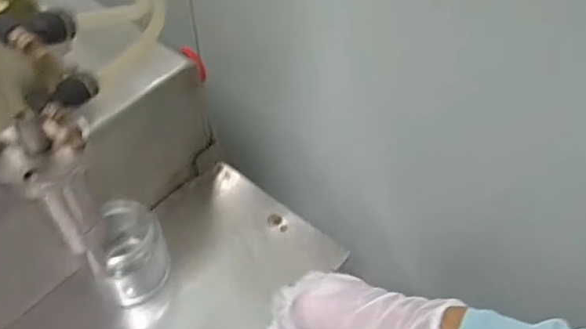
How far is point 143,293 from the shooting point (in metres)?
0.494

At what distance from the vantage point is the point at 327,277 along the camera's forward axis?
39.7 cm

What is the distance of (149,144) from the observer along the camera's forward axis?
0.476 meters

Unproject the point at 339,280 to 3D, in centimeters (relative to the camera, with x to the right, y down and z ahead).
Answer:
(3.2, 8.0, 39.4)

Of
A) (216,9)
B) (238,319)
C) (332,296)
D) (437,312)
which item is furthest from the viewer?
(216,9)

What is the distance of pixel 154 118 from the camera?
46.4cm

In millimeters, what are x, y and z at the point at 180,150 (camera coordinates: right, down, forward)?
(-102, -12, 512)

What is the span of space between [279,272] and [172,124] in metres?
0.162

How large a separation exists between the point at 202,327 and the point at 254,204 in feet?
0.396

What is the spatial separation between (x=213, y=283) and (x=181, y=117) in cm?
15.8

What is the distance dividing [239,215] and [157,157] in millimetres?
97

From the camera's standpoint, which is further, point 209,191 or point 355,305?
point 209,191

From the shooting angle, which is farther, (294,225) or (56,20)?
(294,225)

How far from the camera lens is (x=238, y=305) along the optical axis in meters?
0.518

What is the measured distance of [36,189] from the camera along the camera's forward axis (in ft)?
0.932

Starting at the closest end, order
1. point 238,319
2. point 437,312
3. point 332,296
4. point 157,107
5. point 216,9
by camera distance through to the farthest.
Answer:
point 437,312
point 332,296
point 157,107
point 238,319
point 216,9

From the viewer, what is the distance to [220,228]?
1.766 ft

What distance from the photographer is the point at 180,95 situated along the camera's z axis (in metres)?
0.472

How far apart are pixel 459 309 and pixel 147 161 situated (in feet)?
0.916

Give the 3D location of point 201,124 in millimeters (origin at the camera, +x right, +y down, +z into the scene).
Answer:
(-83, -36, 515)

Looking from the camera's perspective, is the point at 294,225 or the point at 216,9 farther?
the point at 216,9

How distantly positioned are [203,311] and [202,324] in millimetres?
12

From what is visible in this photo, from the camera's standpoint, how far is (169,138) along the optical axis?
0.492 meters
